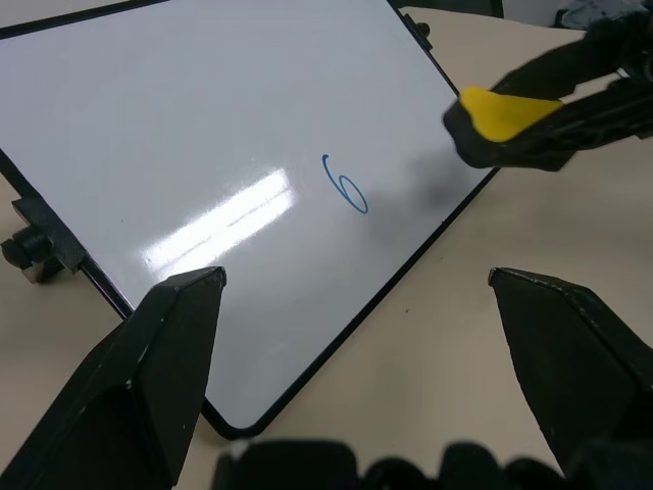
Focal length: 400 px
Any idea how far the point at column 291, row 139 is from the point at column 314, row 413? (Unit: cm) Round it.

14

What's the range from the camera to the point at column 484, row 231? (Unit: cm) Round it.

26

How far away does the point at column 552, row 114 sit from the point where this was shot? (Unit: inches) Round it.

7

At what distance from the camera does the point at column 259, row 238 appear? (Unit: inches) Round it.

8

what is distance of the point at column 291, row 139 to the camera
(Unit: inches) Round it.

9

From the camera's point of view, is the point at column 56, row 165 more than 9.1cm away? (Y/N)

Y

